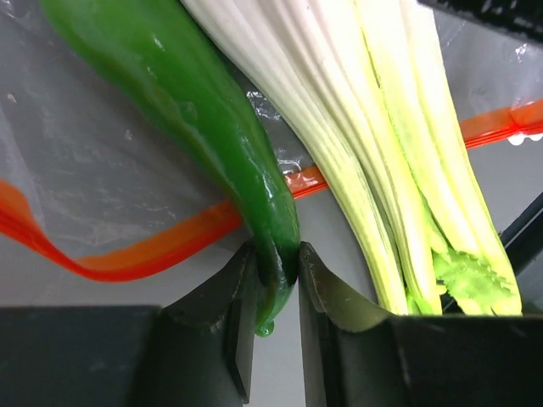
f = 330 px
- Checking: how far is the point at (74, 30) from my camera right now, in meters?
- 0.084 metres
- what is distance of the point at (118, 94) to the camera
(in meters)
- 0.111 metres
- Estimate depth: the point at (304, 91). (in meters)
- 0.116 metres
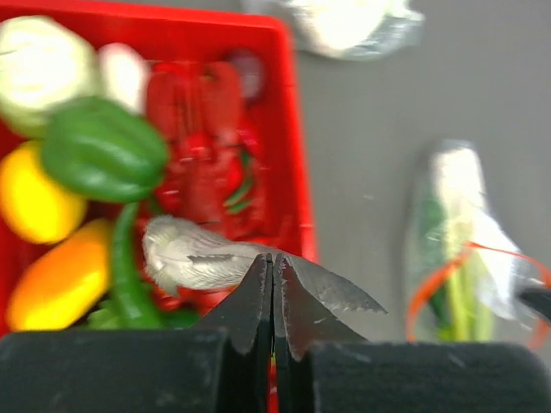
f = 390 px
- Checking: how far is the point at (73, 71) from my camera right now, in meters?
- 0.316 metres
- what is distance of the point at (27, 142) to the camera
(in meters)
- 0.334 metres
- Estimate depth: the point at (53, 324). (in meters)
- 0.315 metres
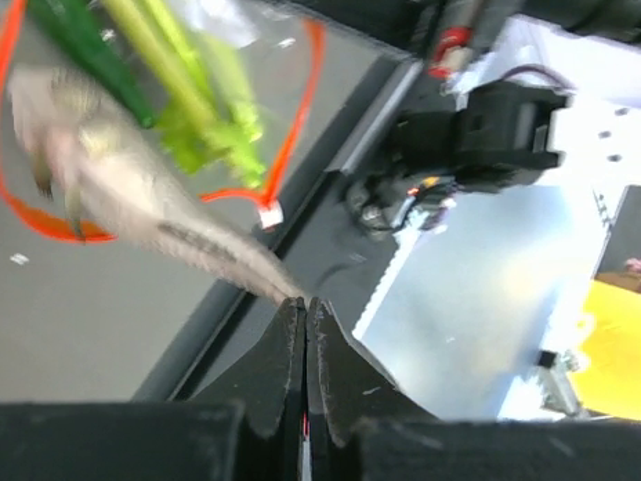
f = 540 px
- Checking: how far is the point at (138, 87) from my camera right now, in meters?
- 0.330 metres
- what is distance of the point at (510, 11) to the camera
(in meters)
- 0.186 metres
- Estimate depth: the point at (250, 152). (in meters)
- 0.310 metres
